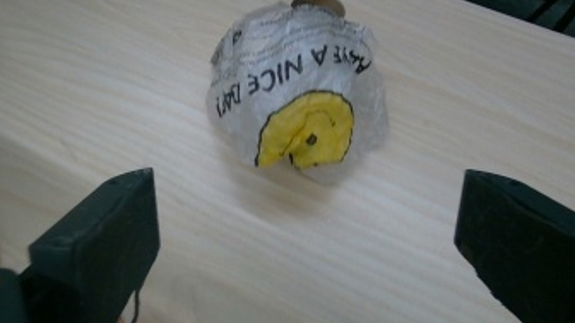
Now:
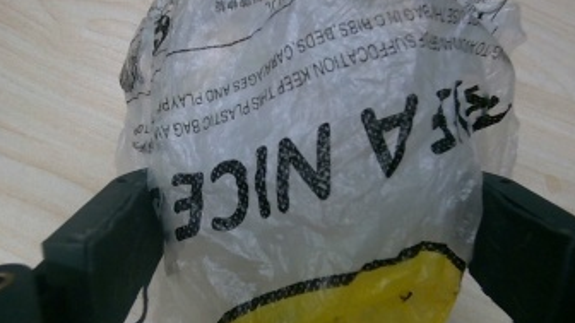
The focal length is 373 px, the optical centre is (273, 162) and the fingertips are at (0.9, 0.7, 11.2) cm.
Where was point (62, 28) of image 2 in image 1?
[184, 41]
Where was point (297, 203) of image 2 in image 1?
[291, 76]
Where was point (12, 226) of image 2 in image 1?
[163, 123]
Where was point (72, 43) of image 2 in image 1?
[189, 48]
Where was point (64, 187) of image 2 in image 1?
[185, 108]
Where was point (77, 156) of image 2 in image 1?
[191, 95]
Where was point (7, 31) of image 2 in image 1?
[158, 41]
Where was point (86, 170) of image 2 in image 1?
[195, 101]
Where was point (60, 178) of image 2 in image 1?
[184, 104]
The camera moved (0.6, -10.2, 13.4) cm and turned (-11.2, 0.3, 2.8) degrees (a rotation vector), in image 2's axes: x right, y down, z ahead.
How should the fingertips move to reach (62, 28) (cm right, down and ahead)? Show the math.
Match in image 1: (184, 41)
Lens distortion: small
Corrected for the turn = (184, 41) rotated by (11.2, -0.3, -2.8) degrees = (166, -41)
Shift in x = 166 - 62 = 104 px
Pixels from centre = 166 - 273 = -107 px
Depth = (focal length · move right - pixels from centre · move ahead) / shift = (373 · 0.6 - (-107) · 13.4) / 104 = (223.8 - (-1433.8)) / 104 = 1657.6 / 104 = 15.9 cm
Right of the camera = (x - centre x) · depth / focal length = (62 - 273) · 15.9 / 373 = -9.0 cm
Down from the camera = (y - centre y) · depth / focal length = (28 - 162) · 15.9 / 373 = -5.7 cm
Offset = (right, down, depth) - fingertips = (-9.0, -5.7, 15.9) - (0.9, 0.7, 11.2) = (-9.9, -6.4, 4.7) cm
Between the fingers? no
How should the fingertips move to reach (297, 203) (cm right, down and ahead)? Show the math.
Match in image 1: (291, 76)
Lens distortion: small
Corrected for the turn = (291, 76) rotated by (11.2, -0.3, -2.8) degrees = (284, -6)
Shift in y = -6 - 203 = -209 px
Pixels from centre = -6 - 162 = -168 px
Depth = (focal length · move down - pixels from centre · move ahead) / shift = (373 · (-10.2) - (-168) · 13.4) / (-209) = (-3804.6 - (-2251.2)) / (-209) = -1553.4 / (-209) = 7.4 cm
Right of the camera = (x - centre x) · depth / focal length = (297 - 273) · 7.4 / 373 = 0.5 cm
Down from the camera = (y - centre y) · depth / focal length = (203 - 162) · 7.4 / 373 = 0.8 cm
Offset = (right, down, depth) - fingertips = (0.5, 0.8, 7.4) - (0.9, 0.7, 11.2) = (-0.4, 0.1, -3.8) cm
Between the fingers? maybe
